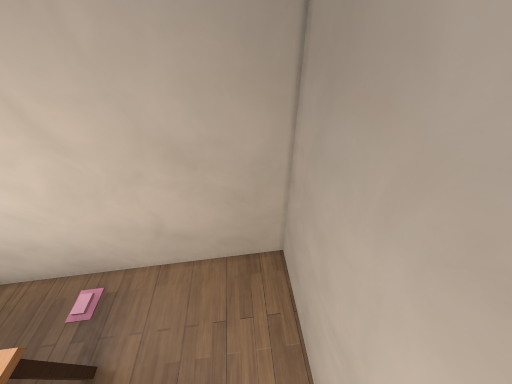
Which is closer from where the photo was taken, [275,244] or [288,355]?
[288,355]

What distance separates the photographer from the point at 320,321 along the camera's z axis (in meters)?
1.039

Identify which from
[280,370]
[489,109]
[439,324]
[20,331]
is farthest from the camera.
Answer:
[20,331]

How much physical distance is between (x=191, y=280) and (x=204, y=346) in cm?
57.4

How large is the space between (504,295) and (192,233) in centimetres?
174.0

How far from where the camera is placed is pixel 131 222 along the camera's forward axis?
5.001 ft

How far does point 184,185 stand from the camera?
131.7cm

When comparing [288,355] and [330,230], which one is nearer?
[330,230]

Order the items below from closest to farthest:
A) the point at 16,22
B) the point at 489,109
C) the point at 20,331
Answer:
1. the point at 489,109
2. the point at 16,22
3. the point at 20,331

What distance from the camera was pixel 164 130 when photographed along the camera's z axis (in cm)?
103.3

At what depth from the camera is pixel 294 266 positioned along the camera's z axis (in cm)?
158.1

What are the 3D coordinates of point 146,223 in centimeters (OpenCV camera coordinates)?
(-90.1, 25.9, 155.2)

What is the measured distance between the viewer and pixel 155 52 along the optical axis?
79.9 cm

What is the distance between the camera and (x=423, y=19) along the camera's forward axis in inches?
12.23

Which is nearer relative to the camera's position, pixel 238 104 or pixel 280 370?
pixel 238 104

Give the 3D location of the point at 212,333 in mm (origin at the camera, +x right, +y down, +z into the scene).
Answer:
(-367, 1194, 1593)

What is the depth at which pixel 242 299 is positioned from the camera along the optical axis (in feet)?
5.799

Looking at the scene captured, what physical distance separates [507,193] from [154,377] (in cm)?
212.0

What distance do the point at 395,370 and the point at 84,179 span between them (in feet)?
5.552

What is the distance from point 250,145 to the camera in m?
1.154

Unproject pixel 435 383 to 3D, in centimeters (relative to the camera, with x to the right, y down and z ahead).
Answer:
(34.5, 36.8, 36.3)

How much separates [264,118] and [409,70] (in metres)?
0.761

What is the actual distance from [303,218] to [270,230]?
712 mm
